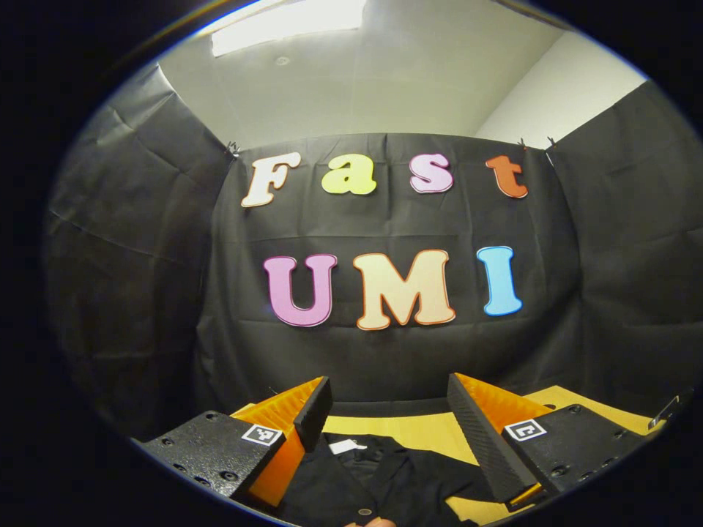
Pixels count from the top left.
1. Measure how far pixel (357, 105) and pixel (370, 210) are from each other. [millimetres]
~1553 millimetres
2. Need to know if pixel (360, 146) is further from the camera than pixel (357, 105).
no
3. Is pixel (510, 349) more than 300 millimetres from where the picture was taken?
yes
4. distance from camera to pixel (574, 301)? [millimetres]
~551 millimetres
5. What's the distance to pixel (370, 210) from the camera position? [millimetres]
~847 millimetres
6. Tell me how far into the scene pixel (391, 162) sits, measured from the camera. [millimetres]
~876 millimetres
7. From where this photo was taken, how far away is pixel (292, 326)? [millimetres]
~812 millimetres
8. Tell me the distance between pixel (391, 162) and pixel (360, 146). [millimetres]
~195 millimetres
